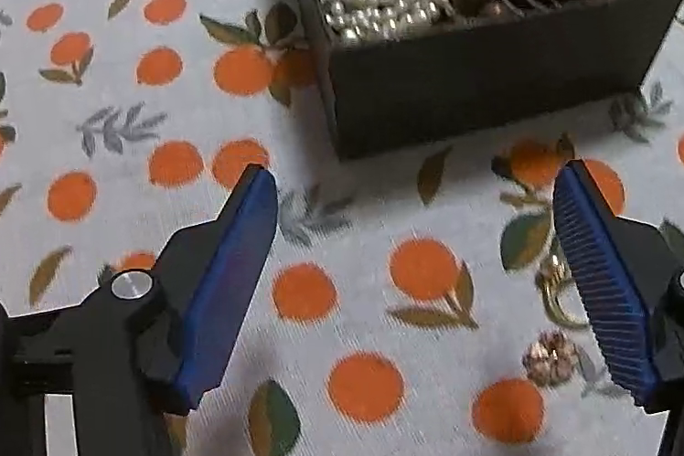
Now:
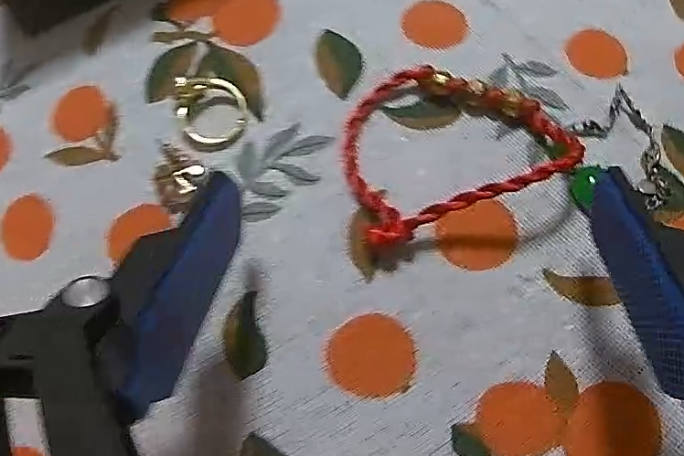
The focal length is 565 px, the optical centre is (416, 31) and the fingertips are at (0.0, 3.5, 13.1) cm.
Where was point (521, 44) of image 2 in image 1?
out of view
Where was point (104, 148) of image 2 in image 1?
[460, 313]
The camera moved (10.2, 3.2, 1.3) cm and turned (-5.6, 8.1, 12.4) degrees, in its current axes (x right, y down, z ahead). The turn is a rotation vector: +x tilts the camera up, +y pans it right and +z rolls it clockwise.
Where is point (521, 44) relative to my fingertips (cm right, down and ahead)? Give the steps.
Same point in image 1: out of view, so can't triangulate
Depth ≈ 17.8 cm
Right of the camera = (x − centre x) × depth ÷ focal length = (521 − 416) × 17.8 ÷ 565 = 3.3 cm
Down from the camera = (y − centre y) × depth ÷ focal length = (44 − 31) × 17.8 ÷ 565 = 0.4 cm
From the fingertips = (right, down, depth) − fingertips = (3.3, 0.4, 17.8) − (0.0, 3.5, 13.1) = (3.3, -3.1, 4.7) cm
Would the fingertips close on that exact spot? no
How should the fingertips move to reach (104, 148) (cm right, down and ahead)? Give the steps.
Same point in image 1: (460, 313)
Lens distortion: too large to triangulate
Depth ≈ 14.9 cm
Right of the camera ≈ -9.4 cm
Down from the camera ≈ 3.5 cm
From the fingertips = (right, down, depth) − fingertips = (-9.4, 3.5, 14.9) − (0.0, 3.5, 13.1) = (-9.4, 0.0, 1.8) cm
Would the fingertips close on that exact spot? no
